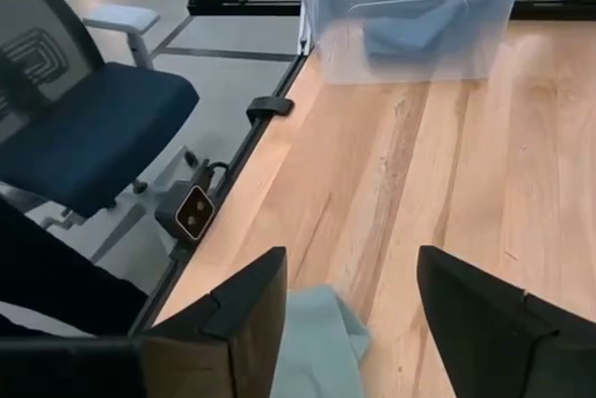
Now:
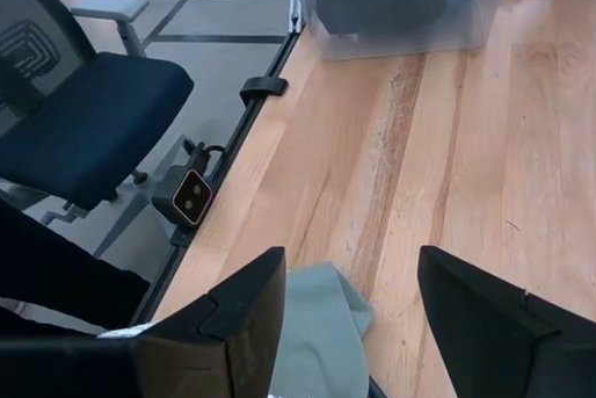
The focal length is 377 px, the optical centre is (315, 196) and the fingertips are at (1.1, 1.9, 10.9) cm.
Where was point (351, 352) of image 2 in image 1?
[348, 377]
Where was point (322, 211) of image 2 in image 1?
[323, 233]
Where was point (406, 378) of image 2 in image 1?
out of view
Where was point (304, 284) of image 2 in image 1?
[302, 305]
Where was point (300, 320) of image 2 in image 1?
[298, 343]
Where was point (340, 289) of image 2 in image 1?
[338, 313]
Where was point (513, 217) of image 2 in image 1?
[511, 248]
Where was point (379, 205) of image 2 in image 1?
[379, 230]
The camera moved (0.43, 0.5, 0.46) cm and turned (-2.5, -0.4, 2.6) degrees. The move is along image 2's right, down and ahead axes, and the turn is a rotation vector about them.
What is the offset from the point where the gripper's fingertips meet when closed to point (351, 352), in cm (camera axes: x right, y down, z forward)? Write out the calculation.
Match in image 1: (348, 377)
Lens distortion: small
Corrected for the turn = (348, 377) rotated by (2.5, 0.4, -2.6) degrees = (358, 356)
Parallax in x = 358 - 351 = 7 px, too small to triangulate
Depth ~ 26.5 cm
Right of the camera = (x - centre x) * depth / focal length = (351 - 315) * 26.5 / 377 = 2.5 cm
Down from the camera = (y - centre y) * depth / focal length = (352 - 196) * 26.5 / 377 = 11.0 cm
From the fingertips = (right, down, depth) - fingertips = (2.5, 11.0, 26.5) - (1.1, 1.9, 10.9) = (1.4, 9.1, 15.6) cm
Between the fingers? no
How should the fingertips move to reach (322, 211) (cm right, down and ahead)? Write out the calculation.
Match in image 1: (323, 233)
Lens distortion: small
Corrected for the turn = (323, 233) rotated by (2.5, 0.4, -2.6) degrees = (327, 216)
Parallax in x = 327 - 322 = 5 px, too small to triangulate
Depth ~ 36.4 cm
Right of the camera = (x - centre x) * depth / focal length = (322 - 315) * 36.4 / 377 = 0.7 cm
Down from the camera = (y - centre y) * depth / focal length = (211 - 196) * 36.4 / 377 = 1.4 cm
From the fingertips = (right, down, depth) - fingertips = (0.7, 1.4, 36.4) - (1.1, 1.9, 10.9) = (-0.4, -0.5, 25.5) cm
Between the fingers? no
